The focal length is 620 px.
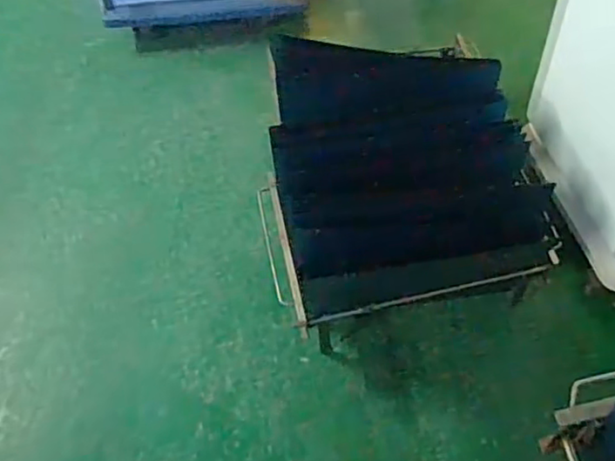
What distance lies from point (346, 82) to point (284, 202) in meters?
0.369

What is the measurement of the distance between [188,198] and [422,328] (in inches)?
31.52

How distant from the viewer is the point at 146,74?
2241mm

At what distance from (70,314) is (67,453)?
354 mm

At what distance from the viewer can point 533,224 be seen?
1.440 m

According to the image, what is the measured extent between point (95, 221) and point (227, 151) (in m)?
0.428

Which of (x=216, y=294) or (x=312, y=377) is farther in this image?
(x=216, y=294)

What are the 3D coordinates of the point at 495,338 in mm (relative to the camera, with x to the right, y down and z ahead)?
(452, 254, 1455)

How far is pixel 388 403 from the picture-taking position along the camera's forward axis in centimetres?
144.3

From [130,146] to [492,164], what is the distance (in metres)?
1.146

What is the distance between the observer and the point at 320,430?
1.395 meters

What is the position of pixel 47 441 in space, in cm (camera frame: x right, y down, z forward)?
(-55.3, 45.1, 146.6)

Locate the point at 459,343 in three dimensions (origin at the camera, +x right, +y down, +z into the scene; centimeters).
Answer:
(37.1, 26.9, 148.0)

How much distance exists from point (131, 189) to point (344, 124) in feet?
2.339

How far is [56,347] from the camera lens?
1601 mm

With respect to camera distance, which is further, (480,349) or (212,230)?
(212,230)

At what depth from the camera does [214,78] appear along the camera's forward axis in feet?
7.028

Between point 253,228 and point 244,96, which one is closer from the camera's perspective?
point 253,228

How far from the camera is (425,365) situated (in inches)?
58.30

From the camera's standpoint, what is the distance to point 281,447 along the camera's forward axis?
139.3cm

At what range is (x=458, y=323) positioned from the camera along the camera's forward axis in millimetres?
1494

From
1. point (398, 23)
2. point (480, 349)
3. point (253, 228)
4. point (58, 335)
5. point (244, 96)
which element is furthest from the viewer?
point (398, 23)

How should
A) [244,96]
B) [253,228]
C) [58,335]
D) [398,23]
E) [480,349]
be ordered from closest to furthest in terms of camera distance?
[480,349]
[58,335]
[253,228]
[244,96]
[398,23]
